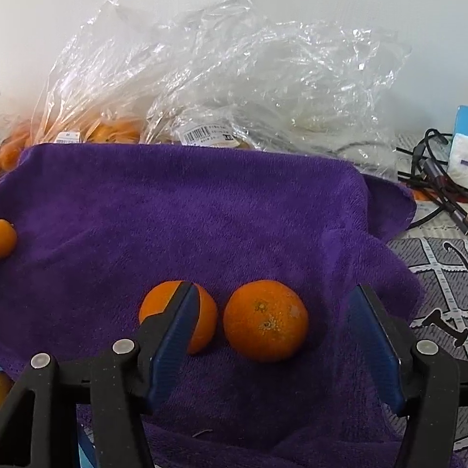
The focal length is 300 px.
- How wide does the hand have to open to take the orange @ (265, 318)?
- Around 40 mm
